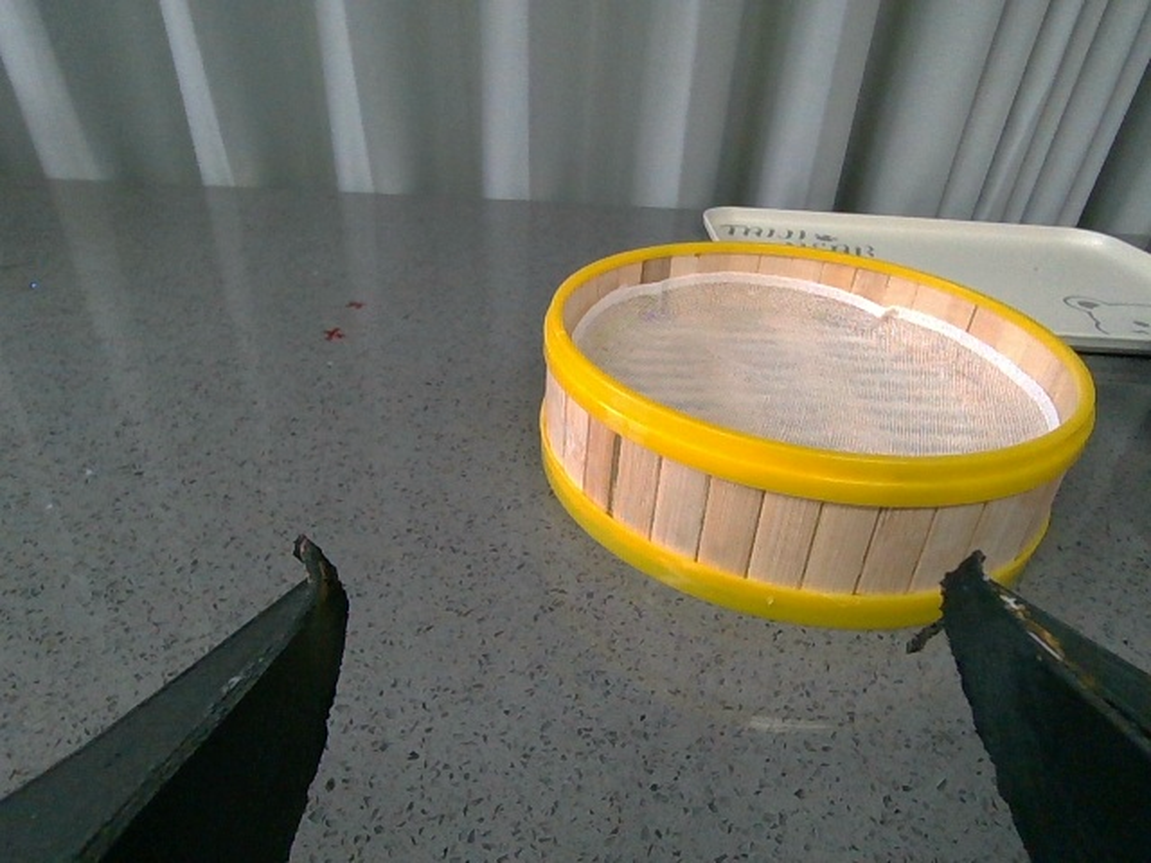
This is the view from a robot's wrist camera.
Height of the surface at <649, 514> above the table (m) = 0.027
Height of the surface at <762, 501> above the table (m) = 0.047
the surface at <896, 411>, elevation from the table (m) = 0.029
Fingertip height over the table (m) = 0.107
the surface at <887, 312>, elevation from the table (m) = 0.046
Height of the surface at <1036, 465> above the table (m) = 0.059
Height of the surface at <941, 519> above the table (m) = 0.046
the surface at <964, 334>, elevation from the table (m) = 0.048
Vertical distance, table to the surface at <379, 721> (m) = 0.000
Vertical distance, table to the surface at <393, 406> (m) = 0.000
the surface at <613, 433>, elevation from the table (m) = 0.052
